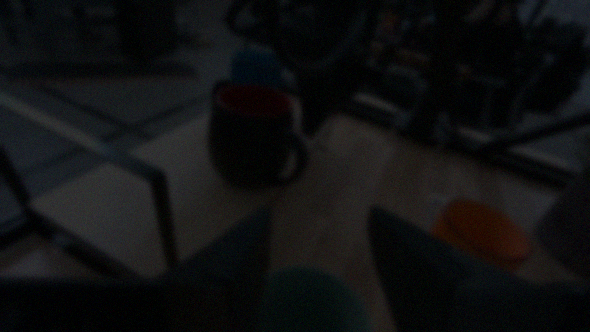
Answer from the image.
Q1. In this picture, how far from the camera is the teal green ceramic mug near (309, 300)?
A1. Approx. 0.8 ft

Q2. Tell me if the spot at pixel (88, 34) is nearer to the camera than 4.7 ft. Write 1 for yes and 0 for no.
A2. 0

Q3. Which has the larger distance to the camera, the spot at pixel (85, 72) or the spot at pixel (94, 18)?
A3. The spot at pixel (94, 18)

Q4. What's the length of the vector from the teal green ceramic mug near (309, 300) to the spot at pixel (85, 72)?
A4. Approx. 10.9 ft

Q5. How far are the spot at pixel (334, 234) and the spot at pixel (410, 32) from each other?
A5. Approx. 5.2 ft

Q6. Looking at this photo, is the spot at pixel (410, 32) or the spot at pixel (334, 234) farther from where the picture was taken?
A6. The spot at pixel (410, 32)

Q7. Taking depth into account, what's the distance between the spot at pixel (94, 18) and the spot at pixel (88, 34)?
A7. Approx. 1.2 ft

